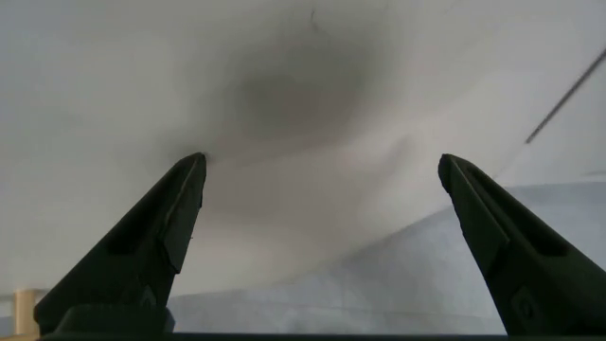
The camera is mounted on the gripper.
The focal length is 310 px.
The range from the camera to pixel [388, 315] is 0.655 metres.
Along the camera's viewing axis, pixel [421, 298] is 0.642 metres out.
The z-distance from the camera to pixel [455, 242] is 0.650 metres.
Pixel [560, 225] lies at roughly 0.595 metres from the camera.
